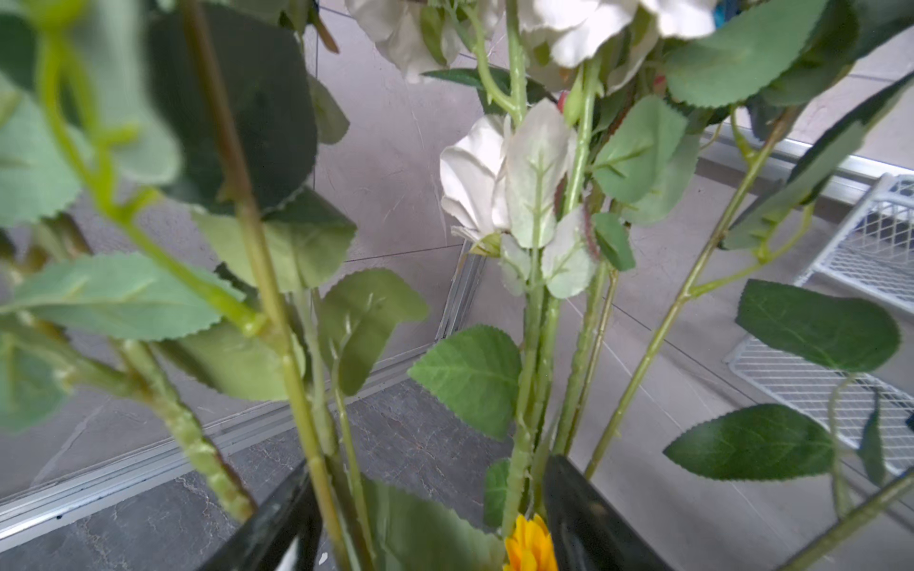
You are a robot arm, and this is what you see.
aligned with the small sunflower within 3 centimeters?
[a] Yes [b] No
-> [b] No
